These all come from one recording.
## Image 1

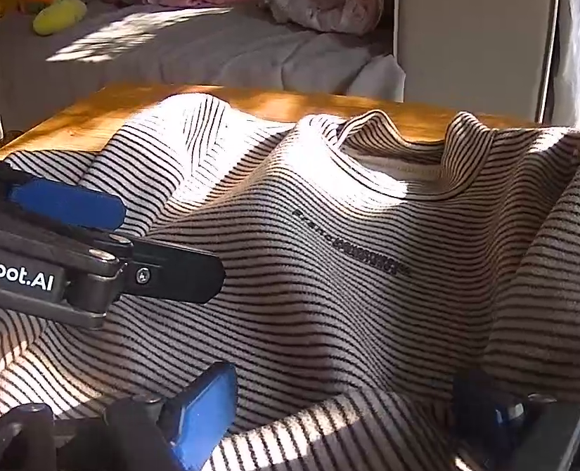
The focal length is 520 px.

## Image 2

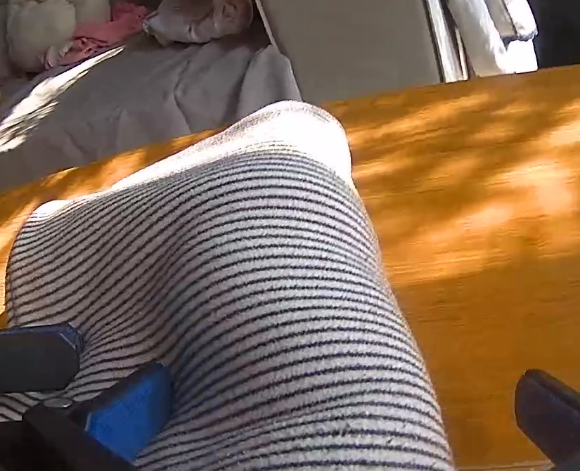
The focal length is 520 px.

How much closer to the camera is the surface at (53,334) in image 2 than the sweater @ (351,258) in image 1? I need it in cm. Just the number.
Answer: 5.7
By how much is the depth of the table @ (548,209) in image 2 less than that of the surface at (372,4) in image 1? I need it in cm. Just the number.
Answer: 59.9
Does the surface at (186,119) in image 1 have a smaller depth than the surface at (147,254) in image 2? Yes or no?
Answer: no
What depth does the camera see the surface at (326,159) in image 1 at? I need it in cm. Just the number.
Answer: 27.8
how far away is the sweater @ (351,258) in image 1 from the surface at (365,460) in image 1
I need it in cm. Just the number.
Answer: 9.6
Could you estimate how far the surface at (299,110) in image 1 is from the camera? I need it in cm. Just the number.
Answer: 41.8
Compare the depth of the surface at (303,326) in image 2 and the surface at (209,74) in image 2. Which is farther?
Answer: surface at (209,74) in image 2
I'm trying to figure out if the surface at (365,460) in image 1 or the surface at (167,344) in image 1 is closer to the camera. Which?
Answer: surface at (365,460) in image 1
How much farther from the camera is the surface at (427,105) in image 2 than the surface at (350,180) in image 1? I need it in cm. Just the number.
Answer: 4.7
